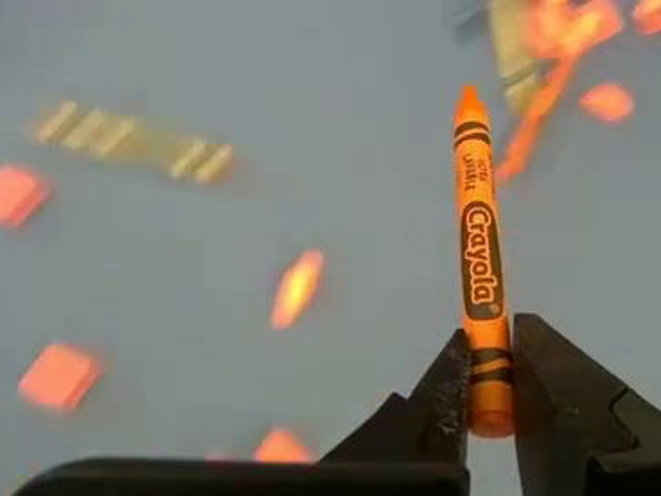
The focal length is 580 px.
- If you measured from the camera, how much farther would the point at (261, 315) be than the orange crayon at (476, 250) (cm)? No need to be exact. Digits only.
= 17
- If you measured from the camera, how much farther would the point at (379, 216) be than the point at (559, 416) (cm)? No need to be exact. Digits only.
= 23
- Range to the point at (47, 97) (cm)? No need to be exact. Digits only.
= 30
